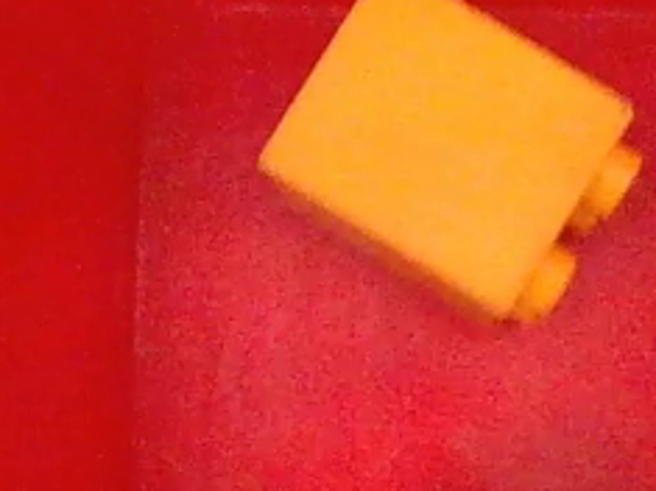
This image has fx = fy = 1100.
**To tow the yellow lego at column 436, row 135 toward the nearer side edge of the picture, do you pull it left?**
no

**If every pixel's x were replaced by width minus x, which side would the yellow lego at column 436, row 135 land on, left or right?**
left

